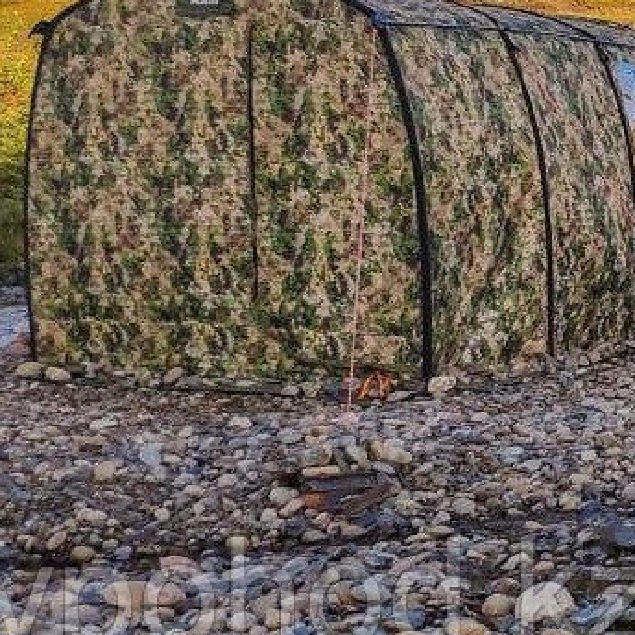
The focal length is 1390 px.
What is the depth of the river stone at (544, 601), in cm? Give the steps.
Edges: (514, 610), (573, 599)
Real span ≈ 35.0 cm
Span in pixels = sqrt((573 - 514)^2 + (610 - 599)^2) = 60 px
Distance from the camera = focal length * real span / span in pixels = 1390 * 35.0 / 60 = 810.8 cm
